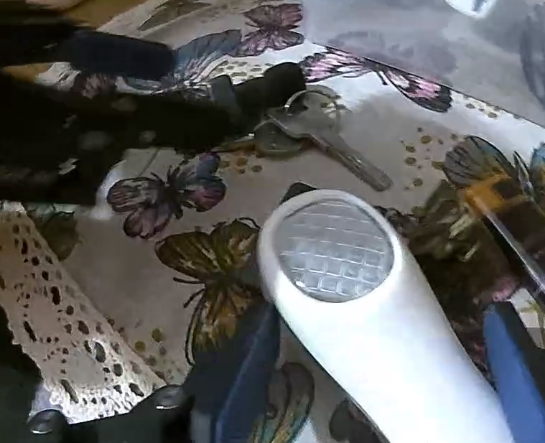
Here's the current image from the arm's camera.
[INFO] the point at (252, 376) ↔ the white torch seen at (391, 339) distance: 34 millimeters.
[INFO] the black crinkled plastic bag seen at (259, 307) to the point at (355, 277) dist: Not found.
